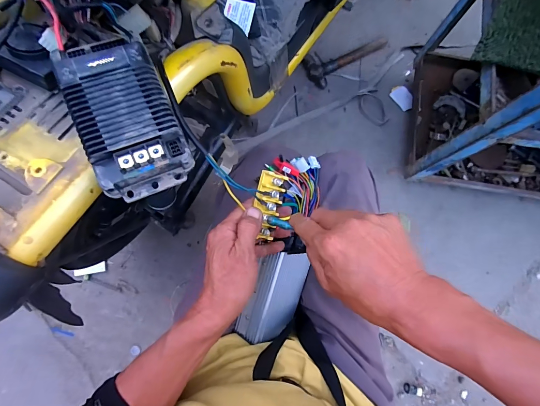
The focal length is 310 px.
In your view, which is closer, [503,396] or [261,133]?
[503,396]

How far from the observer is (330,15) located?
74.0 centimetres

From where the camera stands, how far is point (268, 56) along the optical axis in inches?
23.71

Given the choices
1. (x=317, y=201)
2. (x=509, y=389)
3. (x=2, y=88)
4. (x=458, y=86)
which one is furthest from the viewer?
(x=458, y=86)

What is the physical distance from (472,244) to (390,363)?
42.5 cm

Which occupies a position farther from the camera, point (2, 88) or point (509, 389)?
point (2, 88)

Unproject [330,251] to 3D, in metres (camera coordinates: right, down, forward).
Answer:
(0.053, 0.043, 0.273)

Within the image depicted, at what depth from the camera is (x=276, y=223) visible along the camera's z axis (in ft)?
1.22

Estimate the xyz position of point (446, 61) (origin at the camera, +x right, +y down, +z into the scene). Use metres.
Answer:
(0.516, -0.412, 0.900)

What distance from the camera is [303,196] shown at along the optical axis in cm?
49.2

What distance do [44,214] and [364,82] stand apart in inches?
36.75

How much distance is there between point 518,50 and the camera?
558 mm

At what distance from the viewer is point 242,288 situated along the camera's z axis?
324 mm

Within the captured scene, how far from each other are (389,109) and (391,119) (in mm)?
37

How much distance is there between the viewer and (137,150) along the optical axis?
291mm

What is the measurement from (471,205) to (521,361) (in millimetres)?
819

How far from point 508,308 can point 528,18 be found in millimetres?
760

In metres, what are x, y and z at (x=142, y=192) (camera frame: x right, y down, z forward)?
(-0.128, -0.010, 0.311)

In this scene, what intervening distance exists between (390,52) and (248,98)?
2.253 feet

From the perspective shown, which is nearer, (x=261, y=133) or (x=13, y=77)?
(x=13, y=77)

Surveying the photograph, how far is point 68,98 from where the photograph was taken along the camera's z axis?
11.20 inches

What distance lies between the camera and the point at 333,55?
97.1 cm

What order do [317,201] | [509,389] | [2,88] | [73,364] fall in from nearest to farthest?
[509,389], [2,88], [317,201], [73,364]
